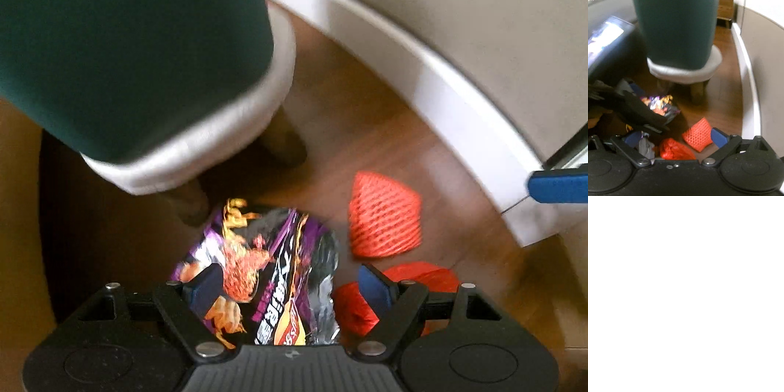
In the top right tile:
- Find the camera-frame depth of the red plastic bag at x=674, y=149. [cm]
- 29.8 centimeters
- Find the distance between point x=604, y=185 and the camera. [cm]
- 2.8 centimeters
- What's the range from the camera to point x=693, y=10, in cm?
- 17.2 centimeters
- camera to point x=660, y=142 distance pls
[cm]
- 35.3 centimeters
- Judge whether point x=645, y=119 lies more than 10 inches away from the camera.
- no
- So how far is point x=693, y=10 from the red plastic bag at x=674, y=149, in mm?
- 348 millimeters
